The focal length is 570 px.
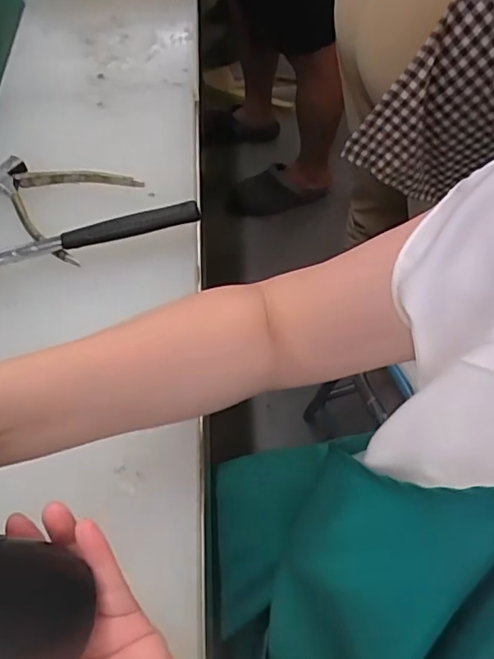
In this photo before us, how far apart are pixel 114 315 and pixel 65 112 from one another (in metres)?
0.29

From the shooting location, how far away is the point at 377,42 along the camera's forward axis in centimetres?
98.3

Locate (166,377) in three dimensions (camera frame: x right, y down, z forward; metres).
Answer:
(-0.048, 0.029, 0.342)

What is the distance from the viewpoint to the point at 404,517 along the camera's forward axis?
296 millimetres

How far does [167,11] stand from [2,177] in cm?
33.7

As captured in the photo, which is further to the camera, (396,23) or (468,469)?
(396,23)

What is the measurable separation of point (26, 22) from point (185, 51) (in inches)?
9.52

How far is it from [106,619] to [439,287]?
22.7 cm

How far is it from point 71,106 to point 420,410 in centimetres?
57.7

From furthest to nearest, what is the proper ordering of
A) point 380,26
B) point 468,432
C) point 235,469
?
1. point 380,26
2. point 235,469
3. point 468,432

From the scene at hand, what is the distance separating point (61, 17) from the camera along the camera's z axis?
2.540ft

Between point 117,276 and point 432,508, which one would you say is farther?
point 117,276

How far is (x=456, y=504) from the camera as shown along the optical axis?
0.874ft

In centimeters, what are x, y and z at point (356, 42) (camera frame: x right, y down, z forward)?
(18.5, -48.5, 95.7)

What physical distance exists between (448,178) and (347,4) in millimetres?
307

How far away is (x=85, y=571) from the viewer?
260 millimetres

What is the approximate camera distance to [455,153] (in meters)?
0.76

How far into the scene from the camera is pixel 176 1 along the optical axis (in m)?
0.80

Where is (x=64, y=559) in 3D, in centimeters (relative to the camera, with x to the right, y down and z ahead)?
(-8.4, 10.5, 26.0)

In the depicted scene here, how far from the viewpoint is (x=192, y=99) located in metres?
0.69

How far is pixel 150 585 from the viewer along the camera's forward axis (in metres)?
0.39

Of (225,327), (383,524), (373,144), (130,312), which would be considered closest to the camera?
(383,524)

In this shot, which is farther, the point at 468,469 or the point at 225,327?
the point at 225,327
